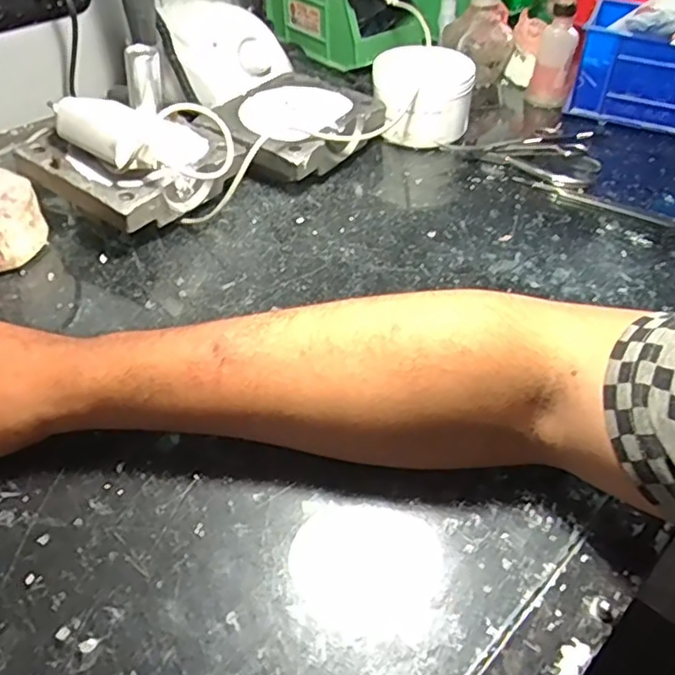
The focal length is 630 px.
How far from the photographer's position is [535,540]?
0.31 m

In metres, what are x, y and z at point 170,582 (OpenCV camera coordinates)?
(-0.076, 0.112, 0.298)

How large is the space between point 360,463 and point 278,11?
0.61 metres

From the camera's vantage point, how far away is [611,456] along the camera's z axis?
0.867 feet

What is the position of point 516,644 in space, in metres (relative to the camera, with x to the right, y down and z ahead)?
(0.078, 0.133, 0.275)

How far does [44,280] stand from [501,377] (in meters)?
0.33

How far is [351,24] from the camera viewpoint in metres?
0.65

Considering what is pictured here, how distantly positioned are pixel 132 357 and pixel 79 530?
0.09 meters

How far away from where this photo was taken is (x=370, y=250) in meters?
0.47

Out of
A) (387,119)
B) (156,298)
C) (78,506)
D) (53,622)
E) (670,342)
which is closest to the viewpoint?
(670,342)

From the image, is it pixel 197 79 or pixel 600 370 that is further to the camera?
pixel 197 79

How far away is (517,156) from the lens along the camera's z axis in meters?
0.55

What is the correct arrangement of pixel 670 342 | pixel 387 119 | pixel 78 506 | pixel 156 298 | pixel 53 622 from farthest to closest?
pixel 387 119
pixel 156 298
pixel 78 506
pixel 53 622
pixel 670 342

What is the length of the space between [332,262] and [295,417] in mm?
177

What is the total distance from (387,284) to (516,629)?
237mm

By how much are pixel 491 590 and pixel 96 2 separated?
62.4 cm

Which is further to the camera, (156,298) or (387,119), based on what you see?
(387,119)

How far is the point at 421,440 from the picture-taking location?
30.8 cm

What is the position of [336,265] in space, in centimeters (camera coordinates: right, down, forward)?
(-0.1, -5.3, 45.8)

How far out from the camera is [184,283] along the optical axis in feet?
1.46

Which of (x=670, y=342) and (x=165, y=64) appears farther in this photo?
(x=165, y=64)

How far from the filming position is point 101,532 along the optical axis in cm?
31.5

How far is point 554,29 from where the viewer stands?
23.69 inches
